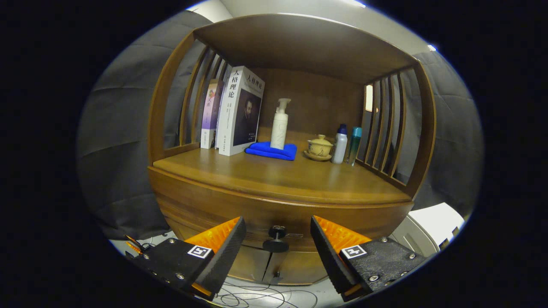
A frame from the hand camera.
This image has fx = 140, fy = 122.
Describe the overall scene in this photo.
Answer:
A fisheye view shows a wooden cabinet with an open shelf and slatted sides, holding several everyday items. Two gripper fingers with orange surfaces and black-and-white markers reach in from the bottom of the view. Dark fabric hangs behind the cabinet, and cables lie on the floor below.
Depth reading at the wooden cabinet at (282, 205) (centimetres)? Round it. Just the number.
Answer:
18
What depth does the camera see the drawer at (201, 209) at (centimetres)? Round it. Just the number.
Answer:
19
Measure the straight-line distance from the folded blue cloth at (272, 150) to the wooden cabinet at (282, 205). Report lengths in centimetres. Round it. Just the number.
Answer:
22
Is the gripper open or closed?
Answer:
It is open.
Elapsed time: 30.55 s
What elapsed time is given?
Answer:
30.55 s
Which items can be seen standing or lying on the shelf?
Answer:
There are books, a pump bottle, a folded blue cloth, a lidded cup on a saucer, and a few small bottles.
Distance from the pump bottle at (279, 125) to the drawer at (201, 209) (centimetres)? Round it. Just the number.
Answer:
32
